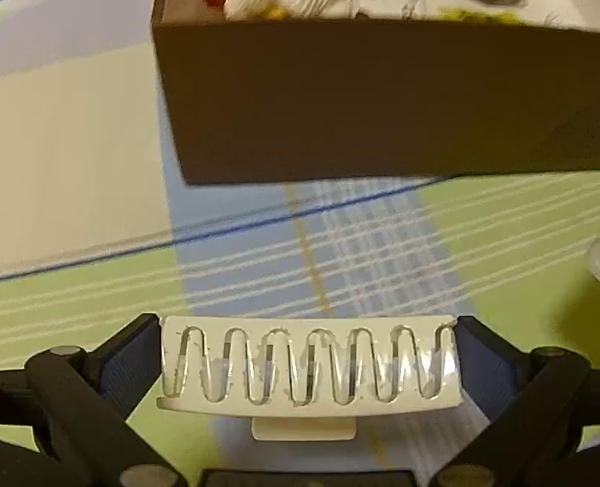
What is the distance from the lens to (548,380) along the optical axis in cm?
8.8

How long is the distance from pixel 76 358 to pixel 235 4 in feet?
0.78

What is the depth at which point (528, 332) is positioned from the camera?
0.894 ft

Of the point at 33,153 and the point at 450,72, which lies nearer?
the point at 450,72

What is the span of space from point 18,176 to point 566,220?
346 millimetres

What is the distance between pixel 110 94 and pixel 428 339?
0.966ft

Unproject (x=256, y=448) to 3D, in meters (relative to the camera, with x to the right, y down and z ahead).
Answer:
(-0.021, 0.096, 0.241)

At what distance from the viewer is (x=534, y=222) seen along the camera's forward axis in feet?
1.01

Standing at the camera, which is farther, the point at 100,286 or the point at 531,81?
the point at 100,286

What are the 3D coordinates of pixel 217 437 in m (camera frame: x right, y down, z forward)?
(-0.039, 0.092, 0.243)

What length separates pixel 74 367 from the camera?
0.329 feet

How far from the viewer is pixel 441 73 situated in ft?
0.80

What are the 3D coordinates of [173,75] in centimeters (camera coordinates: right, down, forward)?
(-5.8, -7.6, 23.5)

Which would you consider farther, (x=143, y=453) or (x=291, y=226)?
(x=291, y=226)

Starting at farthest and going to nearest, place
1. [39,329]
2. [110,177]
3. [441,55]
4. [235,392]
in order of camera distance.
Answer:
[110,177] → [39,329] → [441,55] → [235,392]

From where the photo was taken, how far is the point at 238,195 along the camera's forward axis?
31.2 centimetres

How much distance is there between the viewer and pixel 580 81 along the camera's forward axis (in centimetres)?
25.2

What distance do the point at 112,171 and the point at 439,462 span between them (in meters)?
0.24

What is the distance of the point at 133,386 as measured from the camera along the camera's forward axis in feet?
0.39

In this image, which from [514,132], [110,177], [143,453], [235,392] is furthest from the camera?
[110,177]

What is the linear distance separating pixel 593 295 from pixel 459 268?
0.08m

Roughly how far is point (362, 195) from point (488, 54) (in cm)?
11.4

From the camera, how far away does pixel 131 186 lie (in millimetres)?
311
